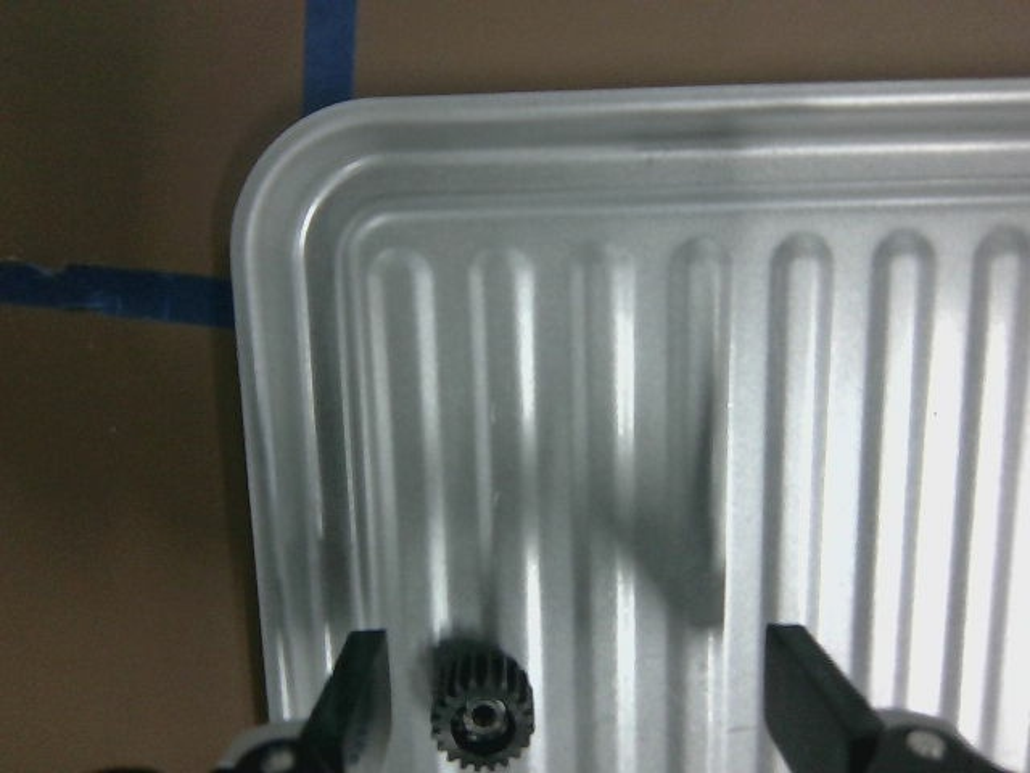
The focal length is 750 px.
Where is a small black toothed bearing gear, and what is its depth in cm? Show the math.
Pixel: (480, 717)
Opposite edges: (432, 710), (533, 710)
Span in the image = 533 - 432 = 101 px
Physical span ≈ 2.1 cm
Distance from the camera = focal length * physical span / span in the image = 750 * 2.1 / 101 = 15.6 cm
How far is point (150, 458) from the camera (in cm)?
16.0
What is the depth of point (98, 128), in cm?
15.0
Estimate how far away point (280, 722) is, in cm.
16.3
